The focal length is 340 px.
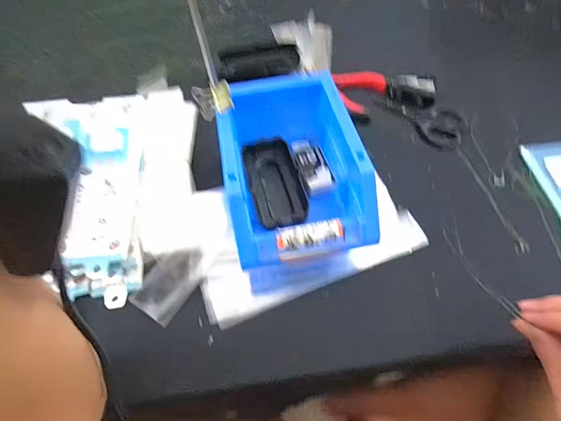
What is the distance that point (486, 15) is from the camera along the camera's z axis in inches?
22.08

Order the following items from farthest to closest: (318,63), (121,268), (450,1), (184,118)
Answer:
(450,1) > (318,63) > (184,118) > (121,268)

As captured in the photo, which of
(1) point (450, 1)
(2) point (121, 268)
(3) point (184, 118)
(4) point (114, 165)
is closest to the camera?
(2) point (121, 268)

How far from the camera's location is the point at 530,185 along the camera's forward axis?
381mm

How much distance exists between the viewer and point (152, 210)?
0.354 meters

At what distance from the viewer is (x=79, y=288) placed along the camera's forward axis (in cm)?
34.4

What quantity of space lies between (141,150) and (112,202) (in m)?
0.075

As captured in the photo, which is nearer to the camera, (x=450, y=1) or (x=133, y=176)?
(x=133, y=176)

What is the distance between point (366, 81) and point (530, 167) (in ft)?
0.730

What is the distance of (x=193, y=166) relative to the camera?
408mm

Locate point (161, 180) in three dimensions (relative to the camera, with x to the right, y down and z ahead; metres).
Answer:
(-0.130, -0.033, 0.375)

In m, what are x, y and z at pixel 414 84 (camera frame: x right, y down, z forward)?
(0.174, -0.163, 0.445)

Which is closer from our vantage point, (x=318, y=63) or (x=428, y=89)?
(x=428, y=89)

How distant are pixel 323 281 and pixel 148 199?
7.81 inches

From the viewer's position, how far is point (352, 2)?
0.610 m

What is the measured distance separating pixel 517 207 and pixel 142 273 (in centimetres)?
39.8

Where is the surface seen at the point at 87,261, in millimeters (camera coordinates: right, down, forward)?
(-176, 47, 314)

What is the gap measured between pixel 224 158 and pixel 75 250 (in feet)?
0.532

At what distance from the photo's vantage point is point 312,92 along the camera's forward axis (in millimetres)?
396

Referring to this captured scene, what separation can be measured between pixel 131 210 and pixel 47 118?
15.9cm

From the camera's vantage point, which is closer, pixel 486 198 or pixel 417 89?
pixel 486 198

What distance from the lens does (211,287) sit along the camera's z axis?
0.328 metres

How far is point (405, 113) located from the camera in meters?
0.441
